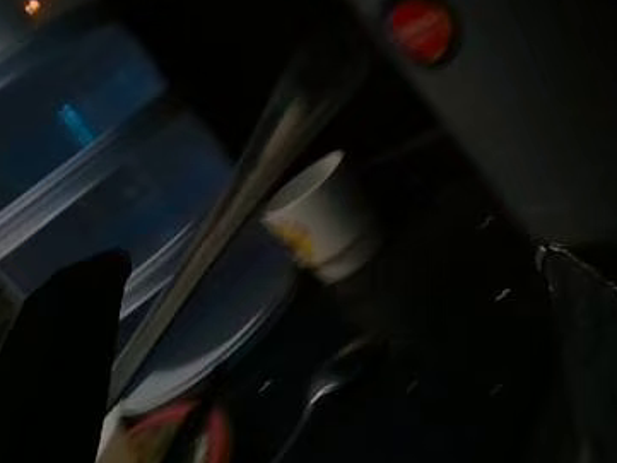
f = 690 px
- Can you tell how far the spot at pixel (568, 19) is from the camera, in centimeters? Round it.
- Roughly 34 centimeters
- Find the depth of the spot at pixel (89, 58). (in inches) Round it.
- Roughly 22 inches
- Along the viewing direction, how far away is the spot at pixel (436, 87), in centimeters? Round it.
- Roughly 38 centimeters
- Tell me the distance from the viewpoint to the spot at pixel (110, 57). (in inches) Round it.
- Roughly 23 inches
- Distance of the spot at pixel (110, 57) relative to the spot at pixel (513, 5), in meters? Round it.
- Roughly 0.37 meters
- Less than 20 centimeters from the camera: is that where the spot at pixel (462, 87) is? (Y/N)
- N
